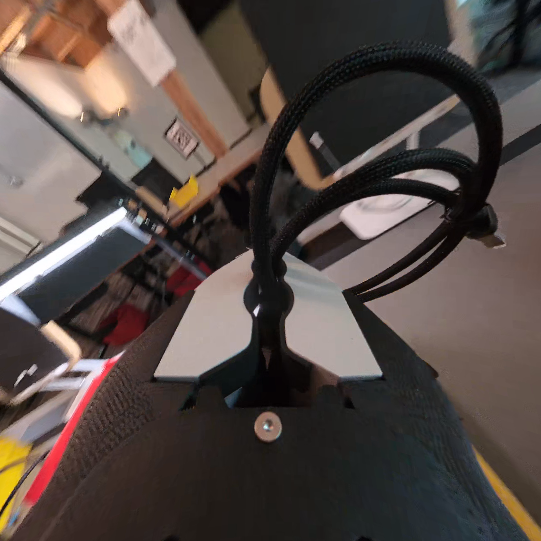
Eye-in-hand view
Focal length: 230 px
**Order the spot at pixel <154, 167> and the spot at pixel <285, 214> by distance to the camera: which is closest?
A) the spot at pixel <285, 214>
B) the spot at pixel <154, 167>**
A)

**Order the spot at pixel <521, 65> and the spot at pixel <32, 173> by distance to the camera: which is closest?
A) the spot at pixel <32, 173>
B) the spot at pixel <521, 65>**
B)

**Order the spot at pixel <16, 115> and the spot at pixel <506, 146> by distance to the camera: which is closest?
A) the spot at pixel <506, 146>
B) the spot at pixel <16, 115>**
A)

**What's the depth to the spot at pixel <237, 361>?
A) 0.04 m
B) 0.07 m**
B)

